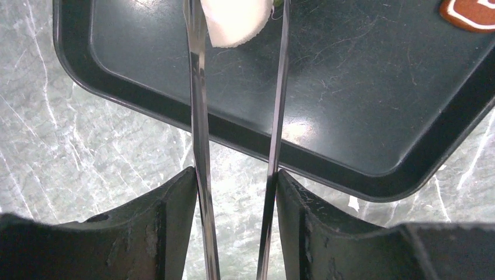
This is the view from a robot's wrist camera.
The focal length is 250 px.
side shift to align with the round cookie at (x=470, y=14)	Right by 6 in.
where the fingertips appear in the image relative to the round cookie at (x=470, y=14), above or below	Below.
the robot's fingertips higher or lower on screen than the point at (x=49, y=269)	Higher.
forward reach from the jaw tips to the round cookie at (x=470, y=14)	4 in.
